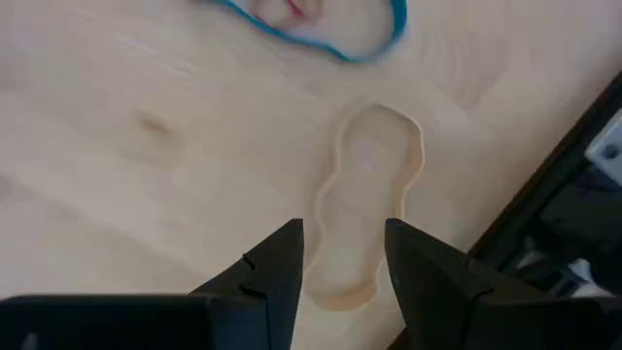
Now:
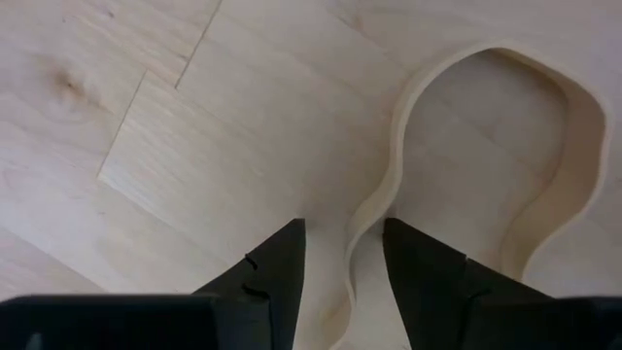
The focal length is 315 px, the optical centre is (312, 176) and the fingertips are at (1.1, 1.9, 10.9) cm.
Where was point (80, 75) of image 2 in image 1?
[162, 120]
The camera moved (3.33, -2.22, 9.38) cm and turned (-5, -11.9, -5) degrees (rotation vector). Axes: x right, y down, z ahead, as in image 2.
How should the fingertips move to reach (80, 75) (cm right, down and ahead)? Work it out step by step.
In image 1: (162, 120)
Lens distortion: small
Without the rotation = (162, 120) rotated by (5, 11.9, 5) degrees = (240, 87)
Shift in x = 240 − 80 = 160 px
Pixels from centre = 240 − 312 = -72 px
Depth = (focal length × move right − pixels from centre × move ahead) / shift = (315 × 3.33 − (-72) × 9.38) / 160 = (1048.95 − (-675.36)) / 160 = 1724.31 / 160 = 10.8 cm
Right of the camera ≈ -8.1 cm
Down from the camera ≈ -3.5 cm
From the fingertips = (right, down, depth) − fingertips = (-8.1, -3.5, 10.8) − (1.1, 1.9, 10.9) = (-9.2, -5.4, -0.1) cm
Between the fingers? no
